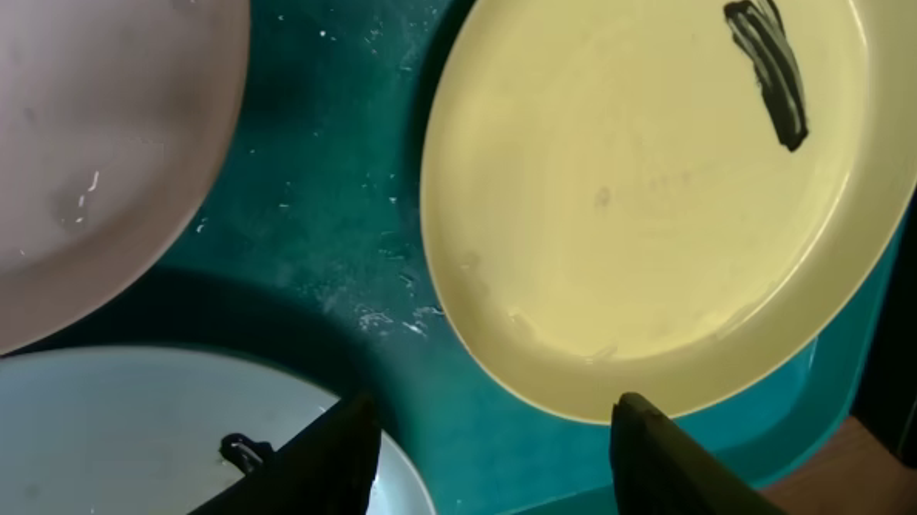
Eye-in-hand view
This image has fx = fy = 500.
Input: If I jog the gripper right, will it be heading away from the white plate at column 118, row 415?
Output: yes
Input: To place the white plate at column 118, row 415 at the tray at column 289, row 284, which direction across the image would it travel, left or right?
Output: right
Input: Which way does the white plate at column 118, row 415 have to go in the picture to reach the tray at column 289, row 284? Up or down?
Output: up
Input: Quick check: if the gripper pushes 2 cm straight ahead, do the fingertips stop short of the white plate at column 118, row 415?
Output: yes
